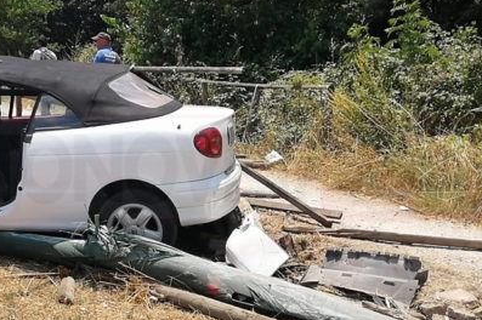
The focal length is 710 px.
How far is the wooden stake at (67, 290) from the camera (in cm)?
510.0
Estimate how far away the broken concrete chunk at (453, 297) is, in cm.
504.3
